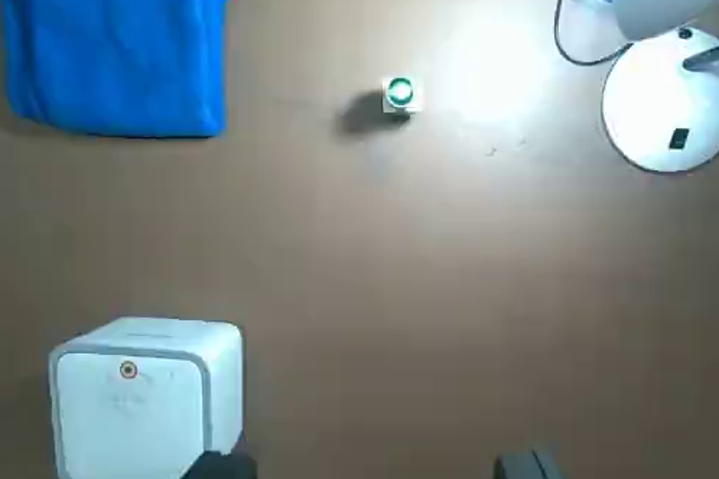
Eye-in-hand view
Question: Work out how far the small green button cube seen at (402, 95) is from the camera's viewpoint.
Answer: Approximately 494 mm

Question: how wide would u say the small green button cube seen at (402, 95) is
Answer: Approximately 34 mm

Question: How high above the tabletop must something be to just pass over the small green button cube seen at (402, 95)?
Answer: Approximately 76 mm

